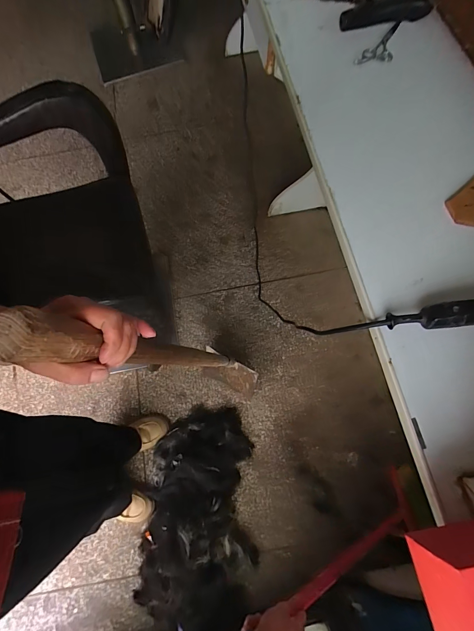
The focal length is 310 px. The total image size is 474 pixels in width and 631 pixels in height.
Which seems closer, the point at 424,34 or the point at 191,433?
the point at 424,34

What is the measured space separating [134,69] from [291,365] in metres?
1.787

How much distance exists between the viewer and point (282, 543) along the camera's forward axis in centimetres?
98.1

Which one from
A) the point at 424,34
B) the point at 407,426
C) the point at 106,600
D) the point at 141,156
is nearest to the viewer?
the point at 407,426

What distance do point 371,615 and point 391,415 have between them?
1.772 feet

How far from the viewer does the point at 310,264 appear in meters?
1.298

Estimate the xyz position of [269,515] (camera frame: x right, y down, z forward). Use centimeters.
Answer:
(10.3, 63.7, 100.4)

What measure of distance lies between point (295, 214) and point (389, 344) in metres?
1.058

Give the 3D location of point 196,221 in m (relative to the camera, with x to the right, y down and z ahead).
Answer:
(-0.175, -0.409, 1.363)

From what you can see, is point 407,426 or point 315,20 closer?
point 407,426

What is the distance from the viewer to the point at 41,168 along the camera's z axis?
4.839 feet

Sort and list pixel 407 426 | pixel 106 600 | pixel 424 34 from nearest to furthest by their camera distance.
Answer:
pixel 407 426 < pixel 424 34 < pixel 106 600

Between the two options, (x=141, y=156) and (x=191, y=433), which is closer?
(x=191, y=433)

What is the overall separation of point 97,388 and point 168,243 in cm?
64.4

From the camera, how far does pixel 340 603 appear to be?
89.2 cm

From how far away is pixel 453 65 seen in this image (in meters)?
0.602

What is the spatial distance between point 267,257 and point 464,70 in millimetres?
798

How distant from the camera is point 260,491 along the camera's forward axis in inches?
40.45

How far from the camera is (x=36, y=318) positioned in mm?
193

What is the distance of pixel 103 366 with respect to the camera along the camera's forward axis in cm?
26.2

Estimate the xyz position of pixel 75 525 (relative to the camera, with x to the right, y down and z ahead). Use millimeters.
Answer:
(-291, 379, 559)

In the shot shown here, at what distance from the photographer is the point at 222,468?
3.295 feet

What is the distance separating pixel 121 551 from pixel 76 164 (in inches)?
63.09
